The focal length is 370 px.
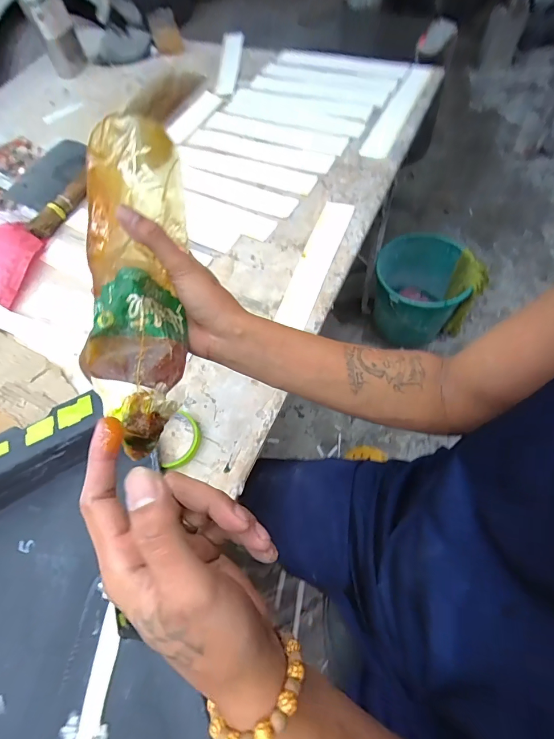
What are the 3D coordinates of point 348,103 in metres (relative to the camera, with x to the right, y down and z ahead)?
(0.173, -0.643, 0.892)

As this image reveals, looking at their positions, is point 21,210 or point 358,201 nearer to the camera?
point 358,201

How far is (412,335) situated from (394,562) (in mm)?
872

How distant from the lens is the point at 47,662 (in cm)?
42.9

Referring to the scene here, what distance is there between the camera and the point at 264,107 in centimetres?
93.8

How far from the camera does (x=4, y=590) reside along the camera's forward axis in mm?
474

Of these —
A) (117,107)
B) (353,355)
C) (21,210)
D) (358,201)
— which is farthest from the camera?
(117,107)

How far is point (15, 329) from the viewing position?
68.2 centimetres

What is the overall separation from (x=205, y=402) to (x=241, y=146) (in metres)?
0.641

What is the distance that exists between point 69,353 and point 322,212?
0.557m

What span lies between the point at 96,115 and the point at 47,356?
0.818 m

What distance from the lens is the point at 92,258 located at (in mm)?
338

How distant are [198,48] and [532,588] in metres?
1.446

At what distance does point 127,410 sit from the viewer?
273 mm

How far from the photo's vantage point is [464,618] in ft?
0.905

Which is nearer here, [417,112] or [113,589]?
[113,589]

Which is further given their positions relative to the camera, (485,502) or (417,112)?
(417,112)

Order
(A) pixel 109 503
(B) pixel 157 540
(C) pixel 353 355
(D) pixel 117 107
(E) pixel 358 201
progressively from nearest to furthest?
(B) pixel 157 540 < (A) pixel 109 503 < (C) pixel 353 355 < (E) pixel 358 201 < (D) pixel 117 107

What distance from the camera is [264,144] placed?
86.8cm

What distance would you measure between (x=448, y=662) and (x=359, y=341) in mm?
1081

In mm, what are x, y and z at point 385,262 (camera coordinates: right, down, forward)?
(337, -333, 1144)

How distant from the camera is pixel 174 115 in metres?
1.012

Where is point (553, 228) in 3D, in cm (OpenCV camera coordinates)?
(109.1, -55.4, 145.4)
